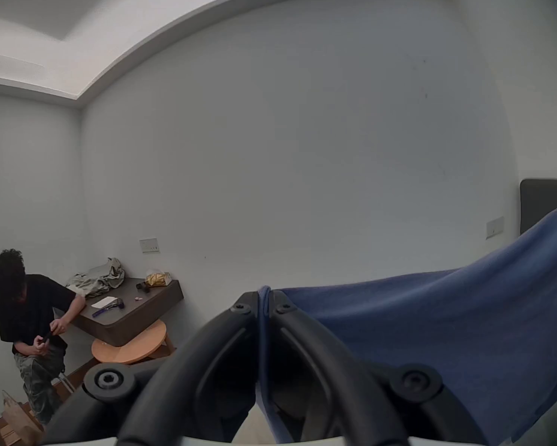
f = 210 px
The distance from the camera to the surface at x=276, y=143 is 970 millimetres.
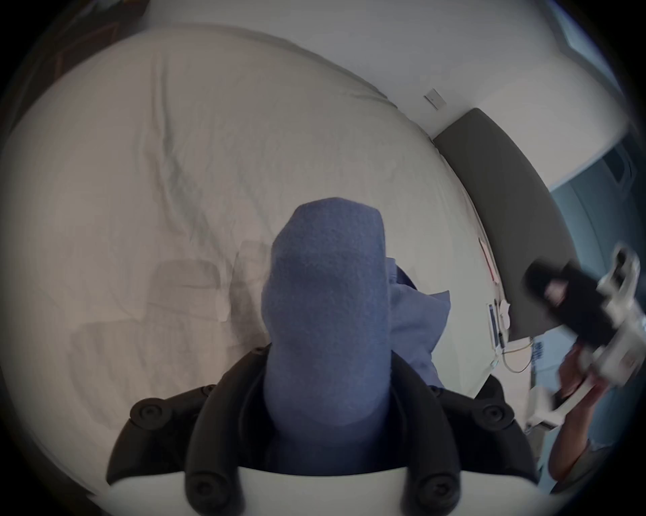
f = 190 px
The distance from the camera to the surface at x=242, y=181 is 157 millimetres.
